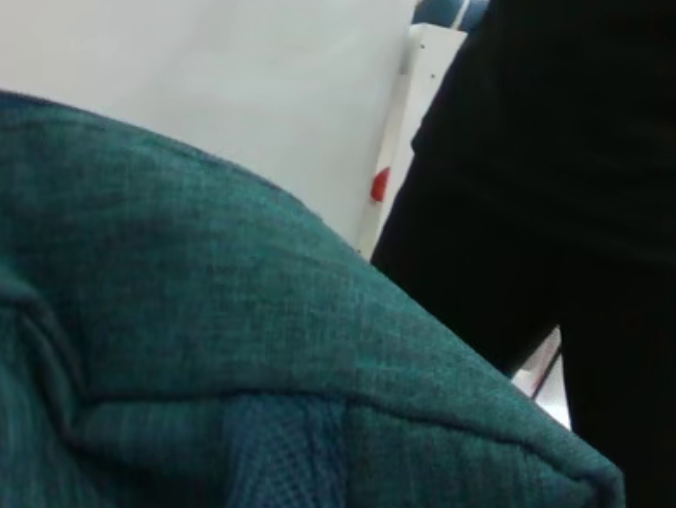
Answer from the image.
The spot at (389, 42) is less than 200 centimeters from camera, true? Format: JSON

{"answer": true}

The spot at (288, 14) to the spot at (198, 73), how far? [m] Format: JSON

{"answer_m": 0.151}

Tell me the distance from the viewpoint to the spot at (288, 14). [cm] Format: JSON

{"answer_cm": 147.0}

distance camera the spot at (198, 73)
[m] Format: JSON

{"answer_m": 1.461}

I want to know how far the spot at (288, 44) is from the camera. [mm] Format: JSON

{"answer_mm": 1479}

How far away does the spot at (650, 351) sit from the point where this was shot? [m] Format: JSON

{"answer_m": 0.769}

